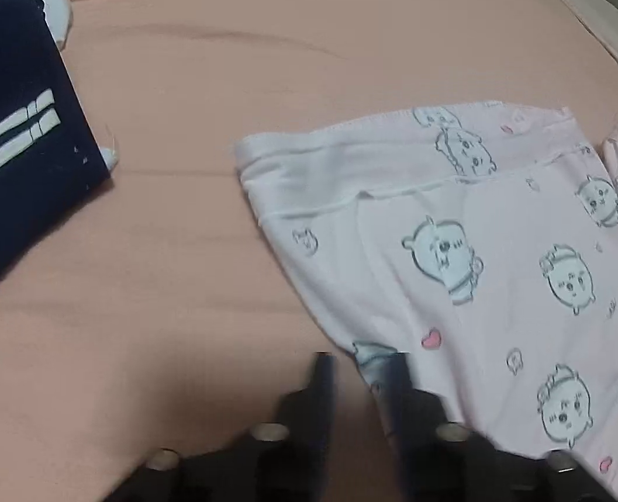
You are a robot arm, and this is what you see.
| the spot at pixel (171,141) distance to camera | 14 centimetres |
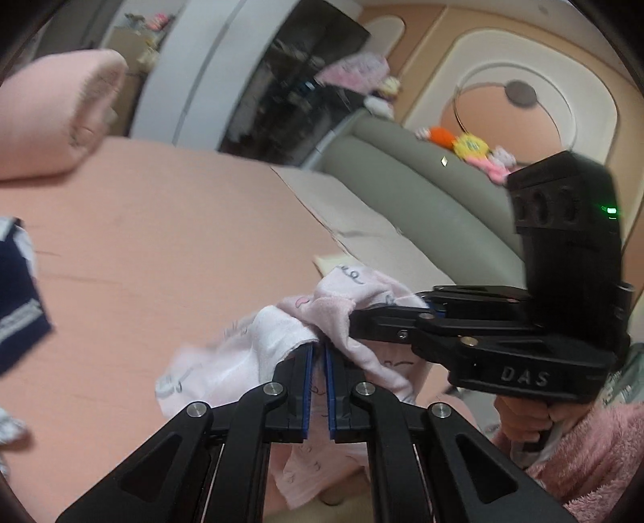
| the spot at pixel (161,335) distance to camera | 31 centimetres |
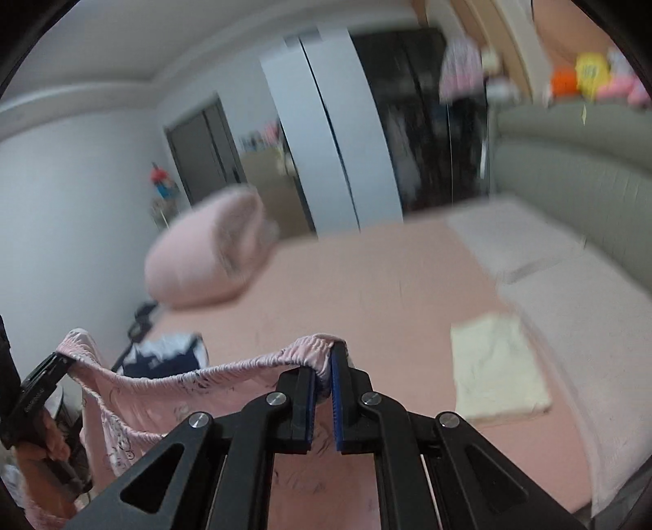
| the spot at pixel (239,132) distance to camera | 199 centimetres |
